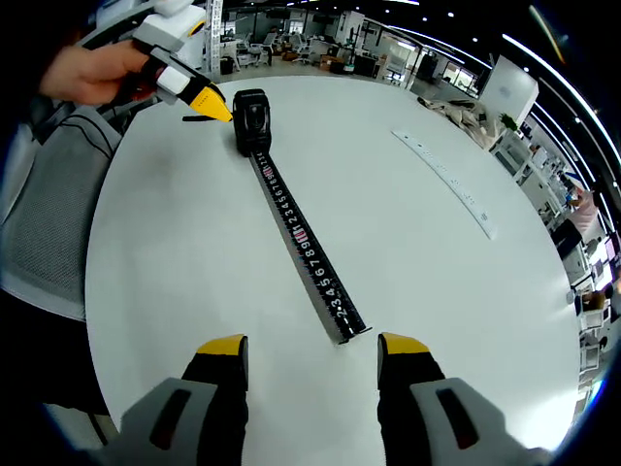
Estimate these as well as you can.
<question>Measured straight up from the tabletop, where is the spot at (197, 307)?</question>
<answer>roughly 0 millimetres</answer>
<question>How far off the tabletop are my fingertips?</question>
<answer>roughly 35 millimetres</answer>
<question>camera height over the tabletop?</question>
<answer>roughly 172 millimetres</answer>
